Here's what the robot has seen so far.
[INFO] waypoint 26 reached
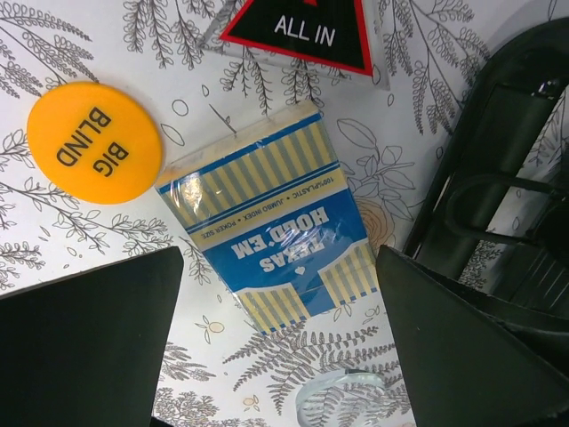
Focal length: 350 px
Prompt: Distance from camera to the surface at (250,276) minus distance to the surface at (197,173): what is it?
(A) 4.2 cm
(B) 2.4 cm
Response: B

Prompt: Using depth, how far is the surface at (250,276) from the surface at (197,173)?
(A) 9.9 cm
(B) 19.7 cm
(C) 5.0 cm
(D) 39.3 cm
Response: C

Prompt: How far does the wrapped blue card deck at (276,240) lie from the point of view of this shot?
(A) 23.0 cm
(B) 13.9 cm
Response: B

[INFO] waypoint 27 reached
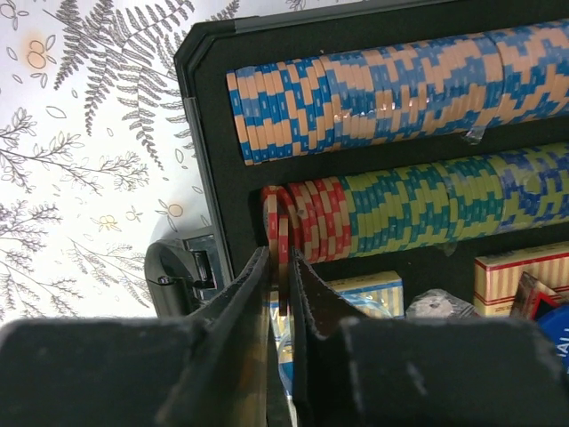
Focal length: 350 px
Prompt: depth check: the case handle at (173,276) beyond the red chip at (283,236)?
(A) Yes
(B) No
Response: A

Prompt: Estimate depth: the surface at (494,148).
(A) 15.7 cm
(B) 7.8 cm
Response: A

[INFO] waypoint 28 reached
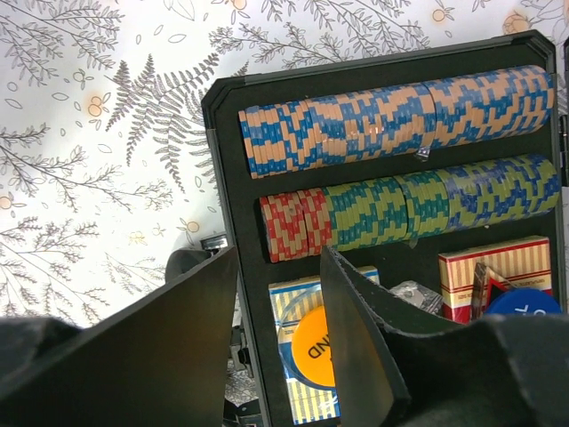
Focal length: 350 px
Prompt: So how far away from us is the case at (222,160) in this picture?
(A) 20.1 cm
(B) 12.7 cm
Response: A

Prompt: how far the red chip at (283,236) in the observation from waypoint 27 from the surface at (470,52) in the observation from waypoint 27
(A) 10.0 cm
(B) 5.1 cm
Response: A

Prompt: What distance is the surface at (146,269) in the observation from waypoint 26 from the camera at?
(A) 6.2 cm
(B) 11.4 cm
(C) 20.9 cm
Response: B

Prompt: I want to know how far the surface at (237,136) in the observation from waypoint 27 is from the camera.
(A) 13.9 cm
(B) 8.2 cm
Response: A

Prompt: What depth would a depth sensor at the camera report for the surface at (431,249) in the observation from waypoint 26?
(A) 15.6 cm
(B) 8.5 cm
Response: A

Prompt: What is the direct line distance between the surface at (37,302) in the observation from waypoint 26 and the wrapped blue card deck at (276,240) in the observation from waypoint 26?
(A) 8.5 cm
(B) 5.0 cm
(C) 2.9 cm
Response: A

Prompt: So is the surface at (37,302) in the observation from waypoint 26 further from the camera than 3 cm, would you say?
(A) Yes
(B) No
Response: A

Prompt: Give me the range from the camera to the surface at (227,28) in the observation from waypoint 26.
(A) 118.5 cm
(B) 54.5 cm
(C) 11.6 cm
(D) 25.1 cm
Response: C

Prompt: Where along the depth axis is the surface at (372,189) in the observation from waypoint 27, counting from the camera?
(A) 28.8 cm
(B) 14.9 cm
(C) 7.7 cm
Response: B

